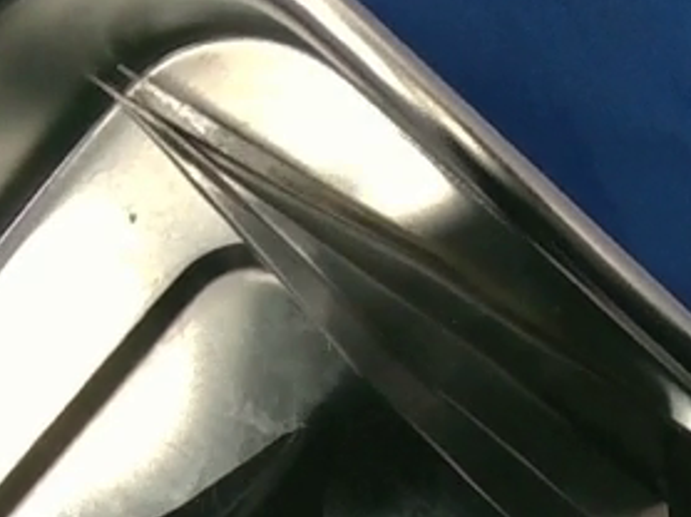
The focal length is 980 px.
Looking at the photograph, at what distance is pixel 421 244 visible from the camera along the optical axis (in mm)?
141

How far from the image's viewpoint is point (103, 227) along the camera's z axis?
15.2 cm

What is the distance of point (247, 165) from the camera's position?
0.478ft

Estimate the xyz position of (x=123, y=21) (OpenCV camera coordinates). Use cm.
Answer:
(-3.0, -3.2, 14.2)

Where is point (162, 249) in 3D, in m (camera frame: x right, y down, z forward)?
(-0.026, -0.001, 0.150)

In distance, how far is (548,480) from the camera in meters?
0.14

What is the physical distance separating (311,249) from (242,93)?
2.4cm

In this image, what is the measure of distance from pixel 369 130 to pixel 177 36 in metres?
0.03

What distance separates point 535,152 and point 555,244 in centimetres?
2.1

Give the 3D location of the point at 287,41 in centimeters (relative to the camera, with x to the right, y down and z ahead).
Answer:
(-0.8, -3.0, 14.1)

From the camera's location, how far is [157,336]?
0.15 meters

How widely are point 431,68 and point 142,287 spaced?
2.13 inches

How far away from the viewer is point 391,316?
0.14 meters

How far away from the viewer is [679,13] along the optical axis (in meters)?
0.14

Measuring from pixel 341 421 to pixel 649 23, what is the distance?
0.244 feet

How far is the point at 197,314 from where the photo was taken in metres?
0.15

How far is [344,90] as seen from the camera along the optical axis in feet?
0.47

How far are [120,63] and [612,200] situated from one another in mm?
73
